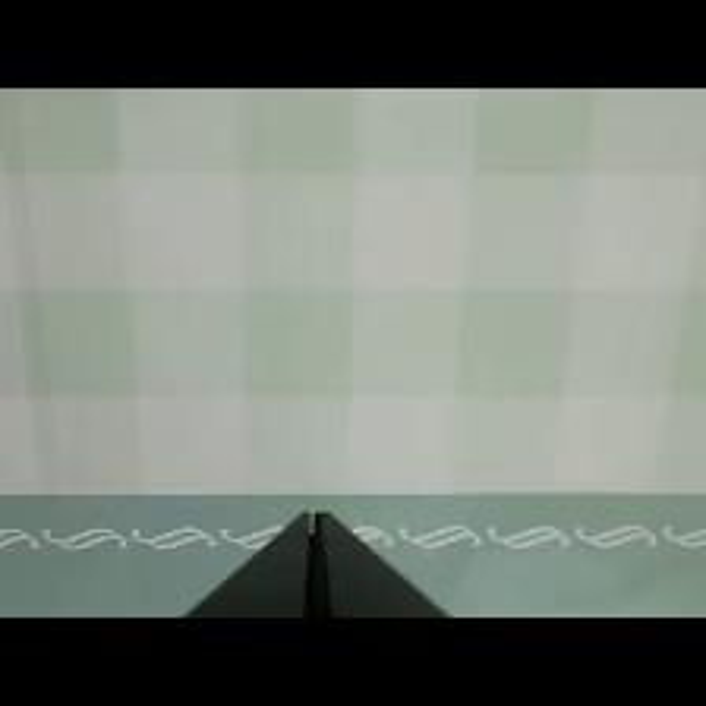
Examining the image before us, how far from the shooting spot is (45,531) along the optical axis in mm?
302

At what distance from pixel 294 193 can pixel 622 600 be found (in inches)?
8.91

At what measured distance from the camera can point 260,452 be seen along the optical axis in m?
0.29

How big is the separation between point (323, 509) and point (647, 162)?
0.18 m

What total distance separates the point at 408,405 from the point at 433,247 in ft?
0.20

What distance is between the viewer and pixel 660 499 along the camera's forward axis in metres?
0.31

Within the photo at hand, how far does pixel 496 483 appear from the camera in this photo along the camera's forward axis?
11.87 inches

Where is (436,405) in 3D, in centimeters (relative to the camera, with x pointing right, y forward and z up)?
(5.2, 28.9, -0.5)

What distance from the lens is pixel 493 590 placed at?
31.6 centimetres

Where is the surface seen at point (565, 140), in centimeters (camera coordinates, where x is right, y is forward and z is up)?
(9.3, 26.0, 9.1)

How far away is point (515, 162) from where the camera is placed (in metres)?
0.26

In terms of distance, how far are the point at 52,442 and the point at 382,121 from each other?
17.7 cm

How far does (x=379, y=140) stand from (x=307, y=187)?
31 millimetres

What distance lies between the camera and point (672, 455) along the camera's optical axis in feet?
0.98

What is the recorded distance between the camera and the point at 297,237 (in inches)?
10.53

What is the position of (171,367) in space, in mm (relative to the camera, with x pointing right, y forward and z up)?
(-52, 280, 10)

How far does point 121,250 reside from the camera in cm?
26.7

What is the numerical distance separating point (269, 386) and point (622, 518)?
0.16 meters
